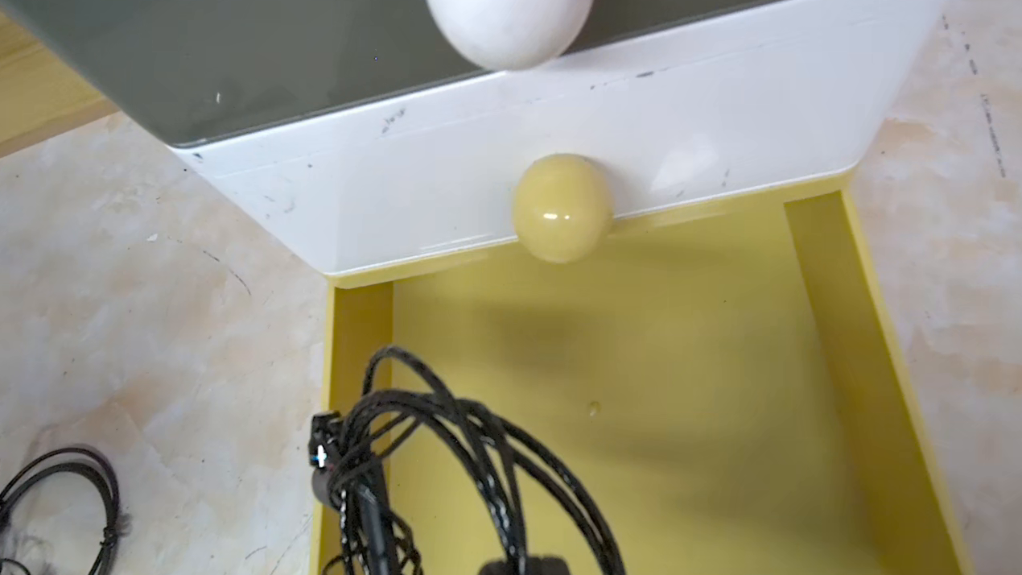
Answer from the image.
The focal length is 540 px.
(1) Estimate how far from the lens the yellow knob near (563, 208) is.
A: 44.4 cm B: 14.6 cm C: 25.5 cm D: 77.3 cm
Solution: B: 14.6 cm
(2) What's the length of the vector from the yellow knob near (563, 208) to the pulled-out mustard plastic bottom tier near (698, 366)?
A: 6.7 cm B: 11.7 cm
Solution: B: 11.7 cm
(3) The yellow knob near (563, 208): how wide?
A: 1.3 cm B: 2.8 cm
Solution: B: 2.8 cm
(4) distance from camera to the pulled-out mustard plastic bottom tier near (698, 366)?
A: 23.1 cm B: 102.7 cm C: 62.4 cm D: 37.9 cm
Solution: A: 23.1 cm
